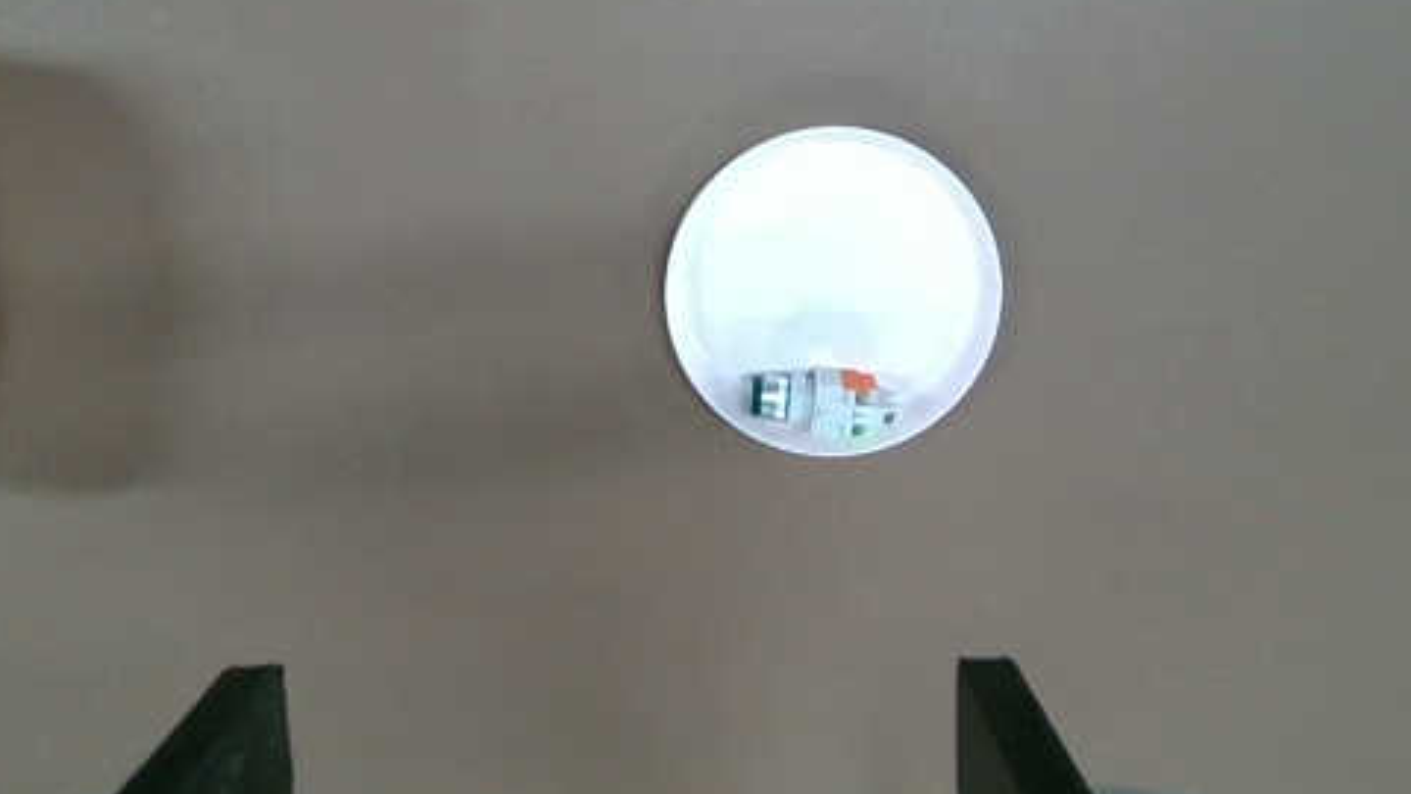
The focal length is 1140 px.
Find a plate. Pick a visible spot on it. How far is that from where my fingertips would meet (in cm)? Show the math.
Where the fingertips would meet: pixel (622, 683), depth ≈ 16.4 cm
Plate: pixel (830, 251), depth ≈ 63.3 cm
Forward = object depth - fingertip depth = 63.3 - 16.4 = 46.9 cm
Right of the fingertips ≈ 8.4 cm
Down from the fingertips ≈ -7.0 cm
Distance = √(forward² + right² + down²) = √(46.9² + 8.4² + (-7.0)²) = 48.2 cm
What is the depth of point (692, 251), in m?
0.631
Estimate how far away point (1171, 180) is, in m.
0.625
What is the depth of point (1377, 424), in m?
0.643
